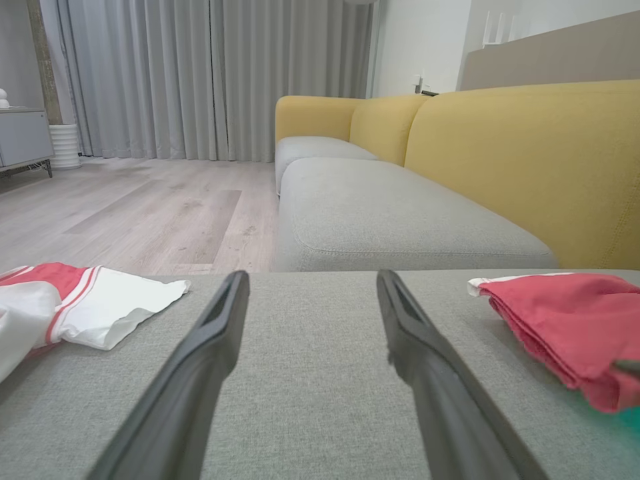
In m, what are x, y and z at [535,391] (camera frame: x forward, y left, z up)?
(0.233, -0.158, -0.111)

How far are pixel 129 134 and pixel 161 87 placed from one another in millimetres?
588

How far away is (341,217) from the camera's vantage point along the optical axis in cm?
69.4

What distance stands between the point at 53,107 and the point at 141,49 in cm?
101.0

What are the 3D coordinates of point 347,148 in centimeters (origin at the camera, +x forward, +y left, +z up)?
(204.3, -16.6, 56.5)

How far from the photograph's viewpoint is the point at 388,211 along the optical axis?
0.734 m

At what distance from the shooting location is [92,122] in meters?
3.242

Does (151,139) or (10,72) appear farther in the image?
(151,139)

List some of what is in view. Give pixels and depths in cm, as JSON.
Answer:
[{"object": "yellow sofa", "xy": [551, 160], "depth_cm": 77.4}, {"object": "red garment", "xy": [584, 327], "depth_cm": 24.1}]

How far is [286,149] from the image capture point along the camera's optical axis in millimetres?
2043

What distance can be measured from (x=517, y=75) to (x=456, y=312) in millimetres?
1416

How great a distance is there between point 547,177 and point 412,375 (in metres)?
0.888

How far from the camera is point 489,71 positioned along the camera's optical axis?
1.515 meters

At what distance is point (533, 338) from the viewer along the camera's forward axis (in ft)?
0.806

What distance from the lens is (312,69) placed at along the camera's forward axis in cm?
339.6

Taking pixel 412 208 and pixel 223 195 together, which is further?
pixel 223 195

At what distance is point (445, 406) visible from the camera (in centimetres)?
6.4

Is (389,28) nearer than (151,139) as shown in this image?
Yes
